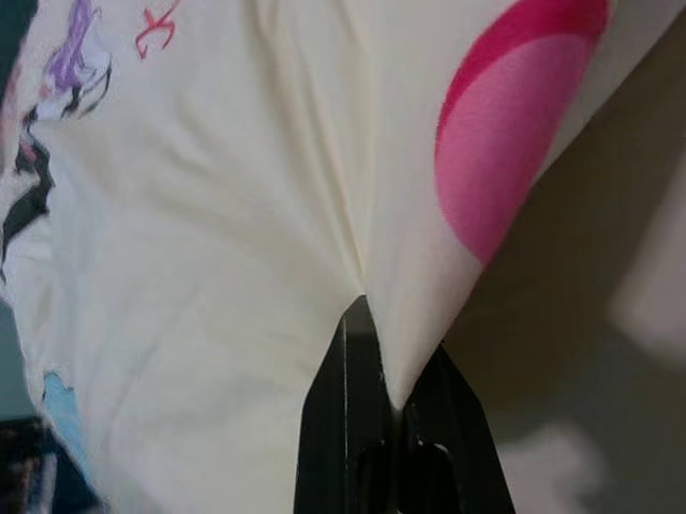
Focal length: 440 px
<question>i need the depth for point (249, 58)</question>
<answer>13.7 centimeters</answer>
<question>does the camera sit more than 4.8 centimeters from point (282, 322)</question>
<answer>Yes</answer>
<question>Compare the depth of point (368, 413) and point (561, 441). Which is farther?</question>
<answer>Point (561, 441)</answer>
<question>Of point (490, 111) and point (257, 417), which sits deeper in the scene?</question>
<answer>Point (257, 417)</answer>
<question>how far away is point (213, 342) from the camera in this shot</question>
<answer>12.8 centimeters</answer>
<question>Calculate the distance from point (213, 342) to point (561, 441).</question>
<answer>9.1 centimeters</answer>
<question>Say how far point (257, 417) is from point (368, 413).</question>
<answer>5.9 centimeters</answer>
